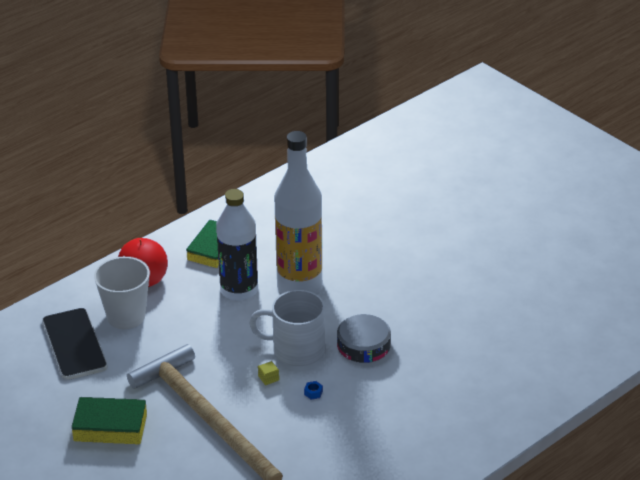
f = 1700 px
The cup located at 123,290 lies at a distance from the can located at 363,338 of about 0.41 m.
Going straight from the spot at pixel 116,399 to the cube located at 268,373 covers 0.24 m.
Measured from the camera, the spot at pixel 275,308 is 2.66 m away.
